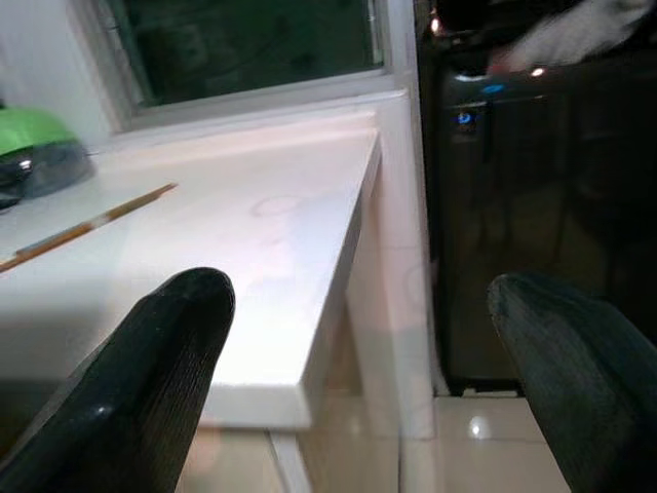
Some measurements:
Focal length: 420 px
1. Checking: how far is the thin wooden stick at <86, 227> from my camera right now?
47.5 centimeters from the camera.
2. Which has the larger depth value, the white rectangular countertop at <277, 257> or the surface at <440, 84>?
The surface at <440, 84> sits farther back.
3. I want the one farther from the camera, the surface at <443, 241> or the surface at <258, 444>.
The surface at <443, 241> is the farther one.
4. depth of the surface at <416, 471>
88.6 centimeters.
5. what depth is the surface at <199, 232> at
About 41.5 centimeters from the camera.
